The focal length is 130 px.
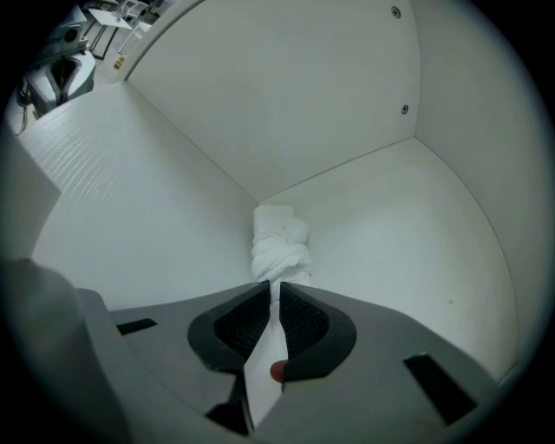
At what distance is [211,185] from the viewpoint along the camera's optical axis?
0.139 metres

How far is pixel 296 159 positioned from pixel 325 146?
0.144 feet

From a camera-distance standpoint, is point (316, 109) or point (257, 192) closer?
point (316, 109)

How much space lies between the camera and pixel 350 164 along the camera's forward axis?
17.8 cm

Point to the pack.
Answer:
(279, 242)

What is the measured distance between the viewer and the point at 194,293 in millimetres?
87

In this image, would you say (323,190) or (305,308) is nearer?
(305,308)

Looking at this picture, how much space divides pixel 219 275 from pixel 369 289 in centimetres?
14.9

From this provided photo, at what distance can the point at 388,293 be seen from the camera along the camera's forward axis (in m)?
0.096

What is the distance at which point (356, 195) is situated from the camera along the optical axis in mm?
155

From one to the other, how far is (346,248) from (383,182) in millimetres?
104

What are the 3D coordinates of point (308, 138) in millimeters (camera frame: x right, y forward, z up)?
(38, 145, 100)

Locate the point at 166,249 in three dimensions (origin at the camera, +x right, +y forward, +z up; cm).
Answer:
(-8.1, 7.8, -2.2)

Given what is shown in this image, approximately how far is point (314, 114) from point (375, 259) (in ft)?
0.562

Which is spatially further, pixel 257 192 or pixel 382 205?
pixel 257 192

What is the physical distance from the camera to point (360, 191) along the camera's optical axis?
155mm

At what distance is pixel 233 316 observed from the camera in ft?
0.206

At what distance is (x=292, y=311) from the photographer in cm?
8.6
